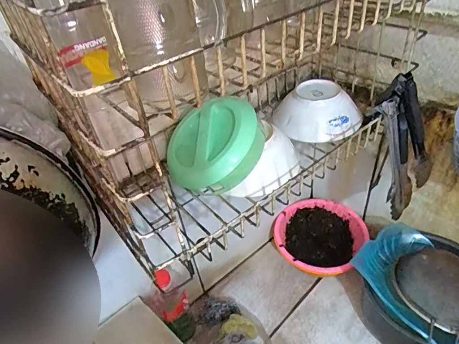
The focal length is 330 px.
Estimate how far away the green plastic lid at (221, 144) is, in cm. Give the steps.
Edge pixels: (168, 144), (264, 144)
Real size ~ 14.3 cm
Size in the image = 264 - 168 = 96 px
Depth = focal length * real size / size in the image = 330 * 14.3 / 96 = 49.2 cm
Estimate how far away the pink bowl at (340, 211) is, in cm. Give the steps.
Edge pixels: (272, 236), (369, 236)
Real size ~ 24.4 cm
Size in the image = 369 - 272 = 97 px
Depth = focal length * real size / size in the image = 330 * 24.4 / 97 = 83.0 cm
